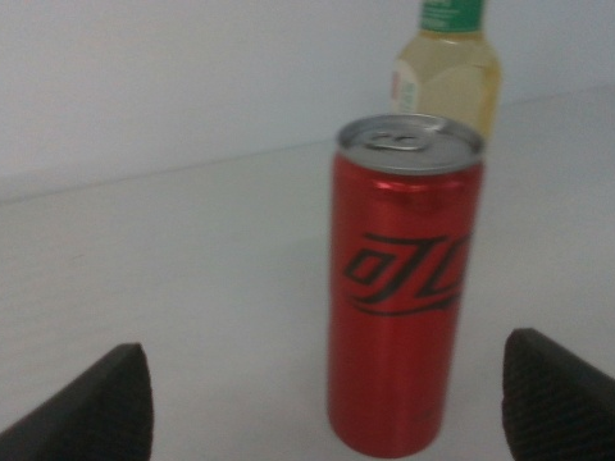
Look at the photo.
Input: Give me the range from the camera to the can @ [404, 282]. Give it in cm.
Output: 21.7cm
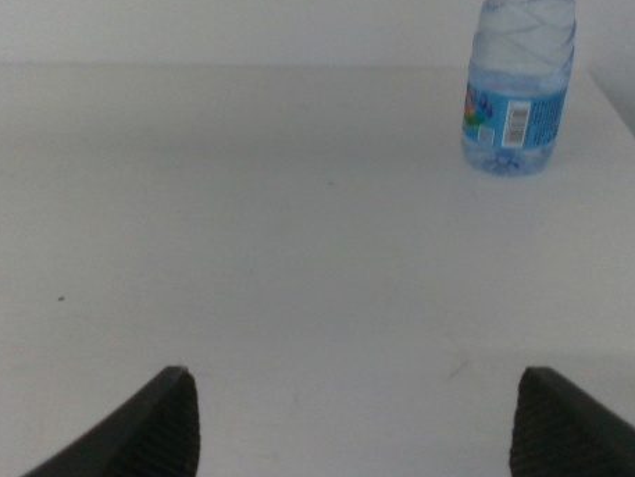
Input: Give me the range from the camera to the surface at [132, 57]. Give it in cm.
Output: 63.3cm
